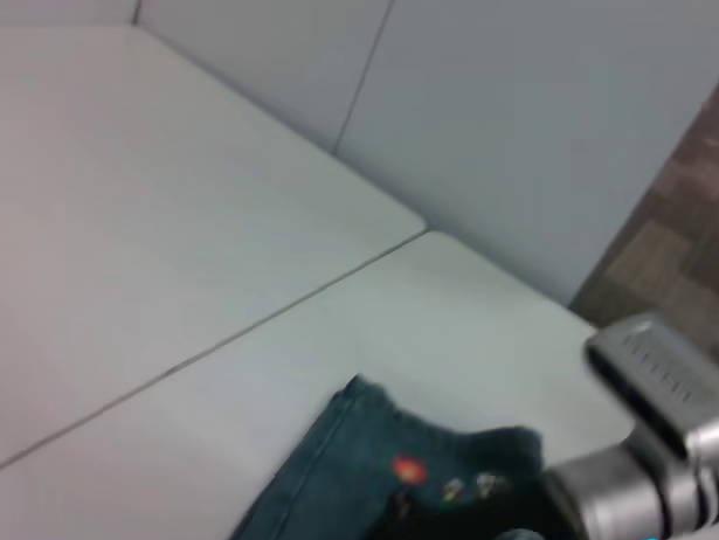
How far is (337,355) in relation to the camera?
0.643 meters

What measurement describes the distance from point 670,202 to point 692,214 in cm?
11.1

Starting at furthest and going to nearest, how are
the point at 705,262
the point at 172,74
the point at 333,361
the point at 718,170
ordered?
the point at 718,170 → the point at 705,262 → the point at 172,74 → the point at 333,361

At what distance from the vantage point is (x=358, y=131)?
3.171 feet

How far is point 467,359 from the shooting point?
710 mm

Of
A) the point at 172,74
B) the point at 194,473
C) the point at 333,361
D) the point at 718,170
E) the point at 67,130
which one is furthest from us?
the point at 718,170

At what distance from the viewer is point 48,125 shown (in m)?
0.784

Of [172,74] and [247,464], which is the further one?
[172,74]

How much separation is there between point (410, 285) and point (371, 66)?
0.318 m

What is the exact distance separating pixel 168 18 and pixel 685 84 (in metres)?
0.729

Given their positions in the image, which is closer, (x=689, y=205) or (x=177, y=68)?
(x=177, y=68)

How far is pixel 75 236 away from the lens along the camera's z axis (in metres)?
0.649

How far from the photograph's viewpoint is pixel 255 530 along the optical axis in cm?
46.1

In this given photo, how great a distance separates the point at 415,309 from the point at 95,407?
1.151 ft

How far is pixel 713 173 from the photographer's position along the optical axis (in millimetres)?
4031

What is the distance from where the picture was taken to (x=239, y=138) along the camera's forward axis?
92.6 centimetres

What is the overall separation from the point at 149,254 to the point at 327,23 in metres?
0.440

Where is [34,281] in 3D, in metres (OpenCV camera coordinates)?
(-0.264, 0.009, 0.584)

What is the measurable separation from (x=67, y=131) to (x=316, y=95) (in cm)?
33.7

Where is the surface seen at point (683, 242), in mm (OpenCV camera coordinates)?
(1373, -117, 3056)

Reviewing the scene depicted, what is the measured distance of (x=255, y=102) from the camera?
104.3 centimetres

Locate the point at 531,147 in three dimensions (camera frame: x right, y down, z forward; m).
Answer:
(0.204, -0.145, 0.849)
